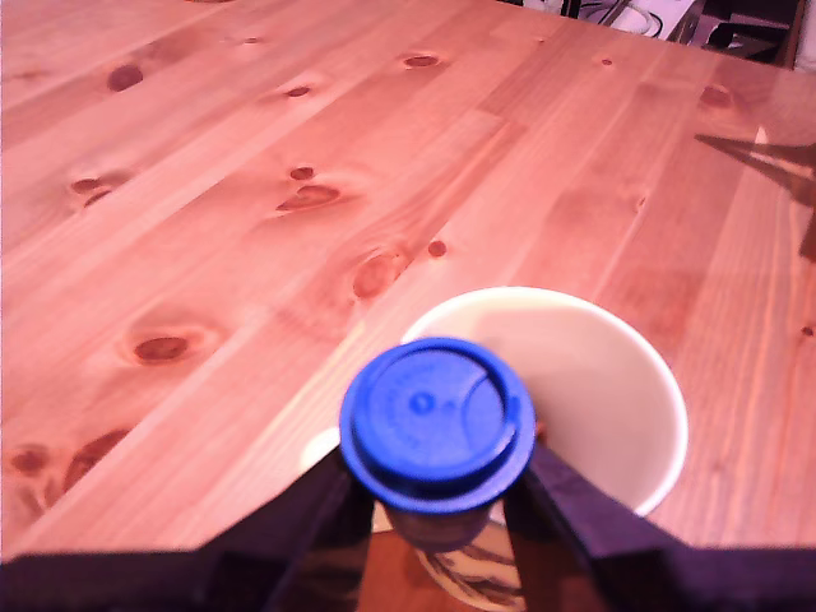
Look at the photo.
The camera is 0.216 meters above the table.
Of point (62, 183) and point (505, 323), point (505, 323) is higher.
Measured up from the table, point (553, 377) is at 0.047 meters.
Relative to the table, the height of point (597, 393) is 0.054 meters.
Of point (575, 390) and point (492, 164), point (492, 164) is lower.
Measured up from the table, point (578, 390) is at 0.049 meters.
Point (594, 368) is 0.062 meters above the table.
